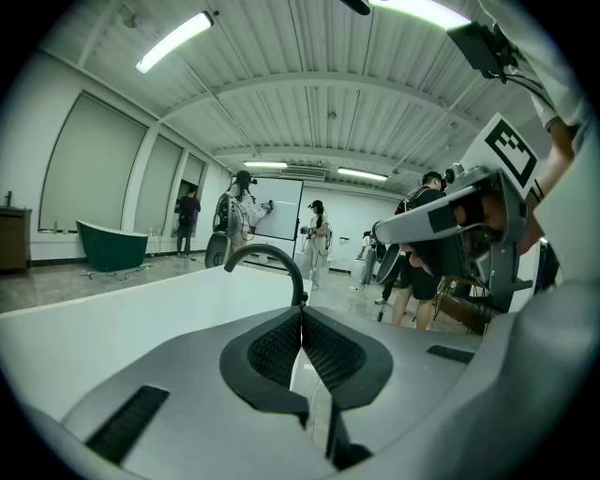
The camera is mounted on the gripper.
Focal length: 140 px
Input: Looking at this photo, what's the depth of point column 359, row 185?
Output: ~4.69 m
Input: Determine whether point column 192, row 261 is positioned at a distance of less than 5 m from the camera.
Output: Yes
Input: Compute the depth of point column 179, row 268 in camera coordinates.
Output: ~2.40 m
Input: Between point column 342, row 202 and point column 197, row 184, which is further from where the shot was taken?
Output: Point column 342, row 202
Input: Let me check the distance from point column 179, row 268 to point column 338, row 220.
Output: ~4.81 m
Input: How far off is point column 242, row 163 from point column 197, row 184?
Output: ~1.57 m
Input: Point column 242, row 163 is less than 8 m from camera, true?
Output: Yes
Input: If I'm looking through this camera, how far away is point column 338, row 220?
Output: ~4.92 m
